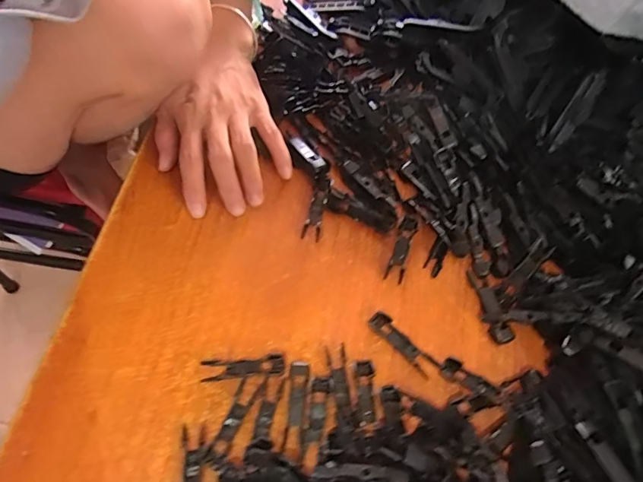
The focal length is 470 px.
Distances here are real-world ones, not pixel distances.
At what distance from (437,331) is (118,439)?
223mm

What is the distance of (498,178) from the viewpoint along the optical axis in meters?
0.366

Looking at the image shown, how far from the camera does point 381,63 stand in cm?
43.4

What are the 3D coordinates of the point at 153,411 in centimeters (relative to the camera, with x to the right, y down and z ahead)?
(-10.8, 11.0, 30.1)

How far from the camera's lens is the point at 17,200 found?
0.563 meters

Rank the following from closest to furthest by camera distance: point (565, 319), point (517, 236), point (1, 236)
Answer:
point (565, 319) → point (517, 236) → point (1, 236)

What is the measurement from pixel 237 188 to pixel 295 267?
0.074 m

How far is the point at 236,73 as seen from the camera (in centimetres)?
38.1

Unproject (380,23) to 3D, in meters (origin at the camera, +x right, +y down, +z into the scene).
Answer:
(0.053, -0.195, 0.418)

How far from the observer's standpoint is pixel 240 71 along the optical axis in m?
0.384

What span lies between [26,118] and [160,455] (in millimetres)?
255

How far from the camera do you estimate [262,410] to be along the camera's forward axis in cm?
30.3

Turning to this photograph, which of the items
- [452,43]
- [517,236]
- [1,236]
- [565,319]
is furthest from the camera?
[1,236]

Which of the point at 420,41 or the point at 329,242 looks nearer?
the point at 329,242

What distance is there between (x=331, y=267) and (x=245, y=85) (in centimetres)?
16.4

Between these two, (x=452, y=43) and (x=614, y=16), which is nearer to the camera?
(x=614, y=16)

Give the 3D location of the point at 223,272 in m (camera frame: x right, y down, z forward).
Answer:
(-0.072, 0.023, 0.343)

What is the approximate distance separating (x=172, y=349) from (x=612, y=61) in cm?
40.2

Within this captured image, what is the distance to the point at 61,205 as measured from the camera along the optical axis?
0.575 meters

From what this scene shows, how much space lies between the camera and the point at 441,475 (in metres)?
0.272

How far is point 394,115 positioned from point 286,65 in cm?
10.5

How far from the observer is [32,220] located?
63.6cm

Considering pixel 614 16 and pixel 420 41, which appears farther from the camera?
pixel 420 41
